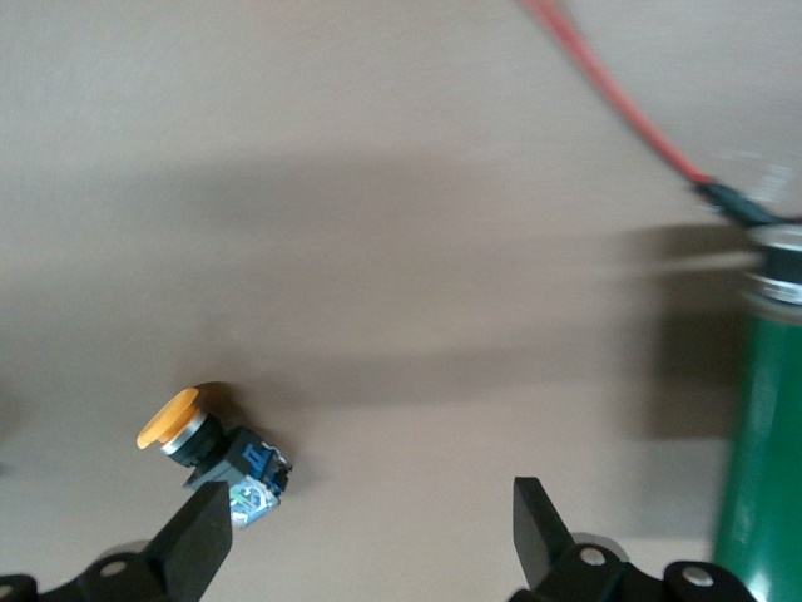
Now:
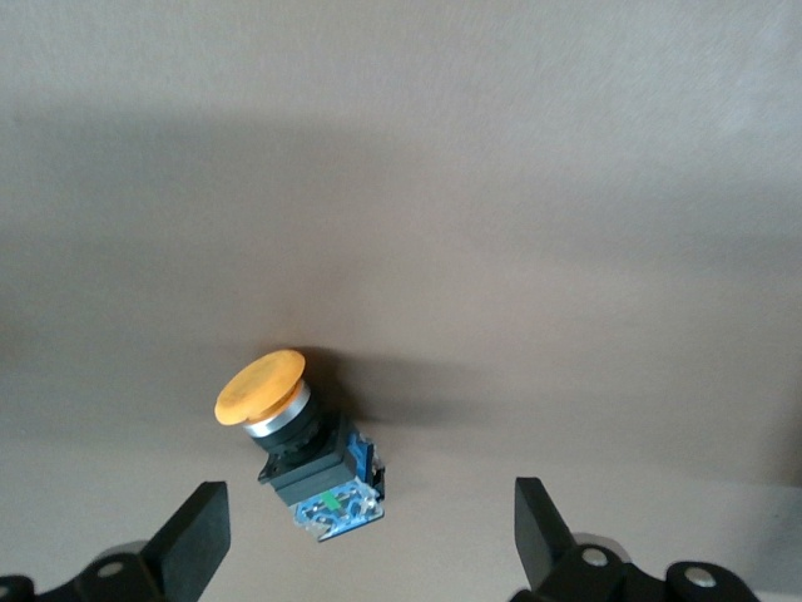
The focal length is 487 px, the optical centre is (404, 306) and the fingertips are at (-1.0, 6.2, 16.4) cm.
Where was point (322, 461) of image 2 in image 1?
[219, 467]
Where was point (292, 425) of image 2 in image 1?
[190, 443]
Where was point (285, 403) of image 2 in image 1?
[182, 427]
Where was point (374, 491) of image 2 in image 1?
[267, 485]
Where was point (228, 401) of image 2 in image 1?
[144, 432]
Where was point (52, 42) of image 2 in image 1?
out of view
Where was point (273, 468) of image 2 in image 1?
[195, 476]
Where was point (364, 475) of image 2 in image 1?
[258, 474]
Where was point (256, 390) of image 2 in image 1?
[158, 421]
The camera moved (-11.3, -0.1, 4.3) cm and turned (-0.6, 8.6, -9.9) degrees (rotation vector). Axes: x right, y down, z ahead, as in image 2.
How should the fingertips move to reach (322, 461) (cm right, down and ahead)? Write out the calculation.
Same point in image 1: (219, 467)
Lens distortion: small
With the camera's turn undone = (219, 467) rotated by (0.6, -8.6, 9.9) degrees = (103, 430)
Shift in x = 103 - 322 = -219 px
Pixels from centre = 103 - 404 = -301 px
Depth = (focal length × move right - pixels from centre × move ahead) / shift = (487 × (-11.3) - (-301) × 4.3) / (-219) = (-5503.1 - (-1294.3)) / (-219) = -4208.8 / (-219) = 19.2 cm
Right of the camera = (x - centre x) × depth / focal length = (322 - 404) × 19.2 / 487 = -3.2 cm
Down from the camera = (y - centre y) × depth / focal length = (461 - 306) × 19.2 / 487 = 6.1 cm
Offset = (right, down, depth) - fingertips = (-3.2, 6.1, 19.2) - (-1.0, 6.2, 16.4) = (-2.2, -0.1, 2.8) cm
Would the fingertips close on that exact spot? no
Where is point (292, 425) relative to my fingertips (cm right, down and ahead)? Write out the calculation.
Same point in image 1: (190, 443)
Lens distortion: small
With the camera's turn undone = (190, 443) rotated by (0.6, -8.6, 9.9) degrees = (74, 400)
Shift in x = 74 - 292 = -218 px
Pixels from centre = 74 - 404 = -330 px
Depth = (focal length × move right - pixels from centre × move ahead) / shift = (487 × (-11.3) - (-330) × 4.3) / (-218) = (-5503.1 - (-1419)) / (-218) = -4084.1 / (-218) = 18.7 cm
Right of the camera = (x - centre x) × depth / focal length = (292 - 404) × 18.7 / 487 = -4.3 cm
Down from the camera = (y - centre y) × depth / focal length = (425 - 306) × 18.7 / 487 = 4.6 cm
Offset = (right, down, depth) - fingertips = (-4.3, 4.6, 18.7) - (-1.0, 6.2, 16.4) = (-3.3, -1.6, 2.3) cm
Would the fingertips close on that exact spot? no
